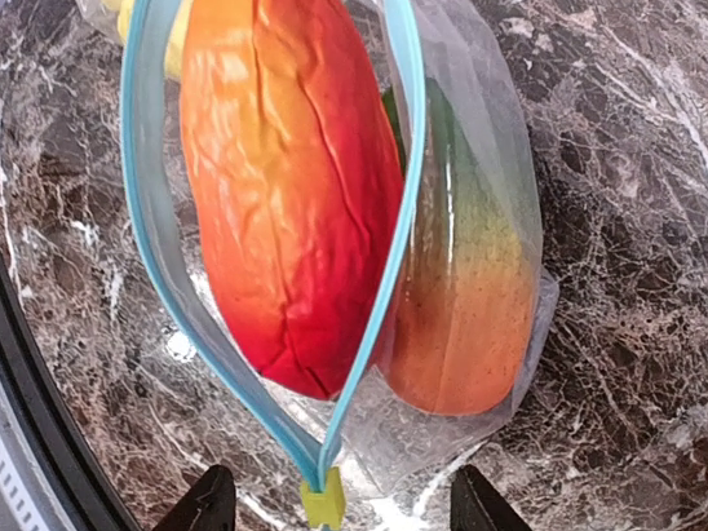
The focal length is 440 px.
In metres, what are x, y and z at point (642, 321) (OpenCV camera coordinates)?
(0.120, 0.023, 0.156)

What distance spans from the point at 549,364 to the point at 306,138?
0.139m

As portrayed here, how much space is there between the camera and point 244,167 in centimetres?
7.7

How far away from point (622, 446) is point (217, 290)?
0.168 m

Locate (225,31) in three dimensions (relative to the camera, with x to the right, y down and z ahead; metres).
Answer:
(-0.024, -0.045, 0.074)

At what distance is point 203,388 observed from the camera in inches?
7.92

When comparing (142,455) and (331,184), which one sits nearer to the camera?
(331,184)

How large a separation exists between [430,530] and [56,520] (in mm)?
245

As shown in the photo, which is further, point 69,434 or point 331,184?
point 69,434

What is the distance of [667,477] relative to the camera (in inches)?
5.62

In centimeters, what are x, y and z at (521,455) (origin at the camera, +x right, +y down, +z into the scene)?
(6.9, 7.8, 16.2)

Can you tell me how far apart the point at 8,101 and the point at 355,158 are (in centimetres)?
39.2

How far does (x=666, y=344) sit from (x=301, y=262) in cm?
16.1

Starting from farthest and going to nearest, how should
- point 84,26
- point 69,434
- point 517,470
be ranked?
point 84,26 → point 69,434 → point 517,470

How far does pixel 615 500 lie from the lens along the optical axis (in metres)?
0.148

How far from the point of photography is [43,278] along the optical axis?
0.794 ft

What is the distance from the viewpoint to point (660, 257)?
15.7cm

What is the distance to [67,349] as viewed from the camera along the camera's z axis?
0.228 metres

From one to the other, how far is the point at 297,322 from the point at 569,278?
12.8cm

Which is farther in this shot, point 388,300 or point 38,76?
point 38,76

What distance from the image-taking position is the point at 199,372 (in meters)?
0.203

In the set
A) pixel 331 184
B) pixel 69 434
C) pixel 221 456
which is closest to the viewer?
pixel 331 184

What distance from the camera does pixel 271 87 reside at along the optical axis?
0.075 metres
